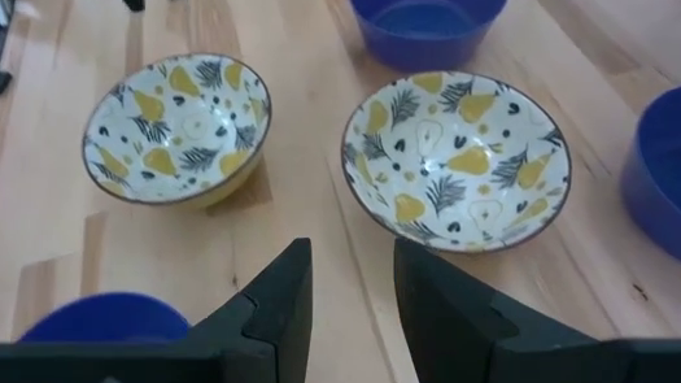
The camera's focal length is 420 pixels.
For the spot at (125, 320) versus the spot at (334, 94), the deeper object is the spot at (334, 94).
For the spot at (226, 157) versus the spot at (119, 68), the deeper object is the spot at (119, 68).
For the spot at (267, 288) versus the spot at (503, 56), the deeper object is the spot at (503, 56).
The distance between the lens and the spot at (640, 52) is 33 centimeters.
